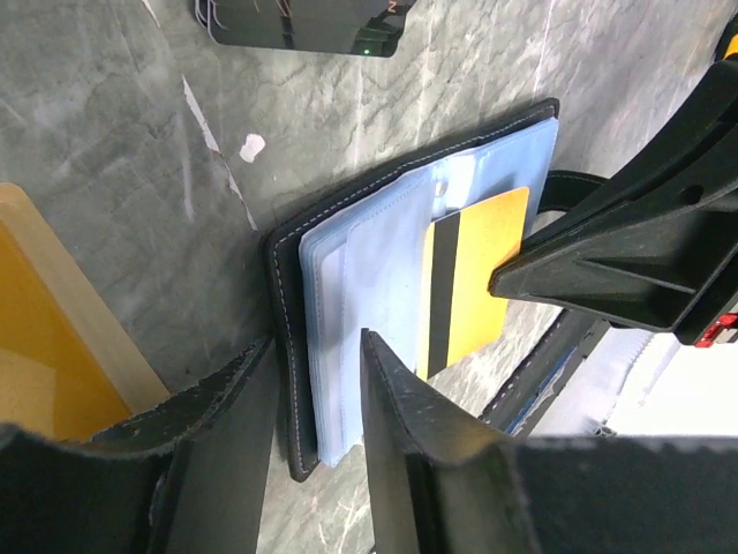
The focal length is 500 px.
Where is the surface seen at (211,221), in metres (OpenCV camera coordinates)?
(-0.038, -0.013, 0.118)

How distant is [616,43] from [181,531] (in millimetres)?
281

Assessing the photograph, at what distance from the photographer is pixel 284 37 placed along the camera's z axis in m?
0.104

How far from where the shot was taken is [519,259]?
0.721ft

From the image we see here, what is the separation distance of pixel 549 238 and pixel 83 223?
0.180 meters

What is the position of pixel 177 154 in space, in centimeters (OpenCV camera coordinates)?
(-4.1, -2.6, 10.4)

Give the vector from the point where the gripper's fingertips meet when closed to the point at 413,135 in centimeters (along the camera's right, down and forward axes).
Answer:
(3.0, -6.4, 1.4)

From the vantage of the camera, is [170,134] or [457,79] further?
[457,79]

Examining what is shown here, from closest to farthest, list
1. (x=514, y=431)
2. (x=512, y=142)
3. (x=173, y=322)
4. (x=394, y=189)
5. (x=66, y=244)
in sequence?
(x=66, y=244), (x=173, y=322), (x=394, y=189), (x=512, y=142), (x=514, y=431)

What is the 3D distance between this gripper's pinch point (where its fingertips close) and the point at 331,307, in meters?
0.011

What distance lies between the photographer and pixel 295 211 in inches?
5.41

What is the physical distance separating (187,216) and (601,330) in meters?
0.452

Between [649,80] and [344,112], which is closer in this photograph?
[344,112]

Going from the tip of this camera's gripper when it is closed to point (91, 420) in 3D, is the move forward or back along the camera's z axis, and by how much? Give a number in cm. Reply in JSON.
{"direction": "back", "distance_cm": 4.3}

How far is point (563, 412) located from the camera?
1.878ft

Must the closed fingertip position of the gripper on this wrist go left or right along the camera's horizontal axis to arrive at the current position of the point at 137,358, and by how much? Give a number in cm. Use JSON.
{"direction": "left", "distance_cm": 4.0}

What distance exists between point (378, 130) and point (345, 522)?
19.4 centimetres

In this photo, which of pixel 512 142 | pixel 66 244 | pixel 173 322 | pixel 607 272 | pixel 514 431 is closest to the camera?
pixel 66 244

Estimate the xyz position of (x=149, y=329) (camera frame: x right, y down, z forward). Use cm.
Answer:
(-5.3, 1.3, 11.7)

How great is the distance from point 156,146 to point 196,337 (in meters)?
0.052

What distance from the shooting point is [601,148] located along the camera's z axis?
29.7 centimetres

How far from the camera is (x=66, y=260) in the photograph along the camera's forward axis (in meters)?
0.095

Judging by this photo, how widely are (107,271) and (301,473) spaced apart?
110 mm

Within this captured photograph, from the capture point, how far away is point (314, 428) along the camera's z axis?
17.2 centimetres

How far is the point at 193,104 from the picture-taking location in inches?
4.05

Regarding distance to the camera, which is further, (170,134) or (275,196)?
(275,196)

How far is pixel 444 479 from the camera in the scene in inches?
1.75
